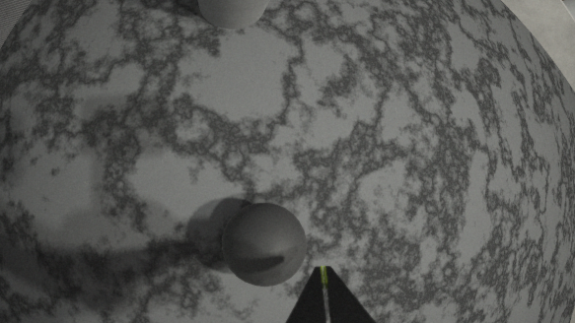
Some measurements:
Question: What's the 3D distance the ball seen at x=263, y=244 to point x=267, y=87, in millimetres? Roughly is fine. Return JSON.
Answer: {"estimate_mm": 132}

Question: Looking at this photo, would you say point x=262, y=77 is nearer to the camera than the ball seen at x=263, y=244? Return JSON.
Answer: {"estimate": false}

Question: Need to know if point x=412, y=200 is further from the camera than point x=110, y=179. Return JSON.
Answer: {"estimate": true}

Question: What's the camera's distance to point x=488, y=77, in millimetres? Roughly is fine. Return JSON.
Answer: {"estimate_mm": 316}

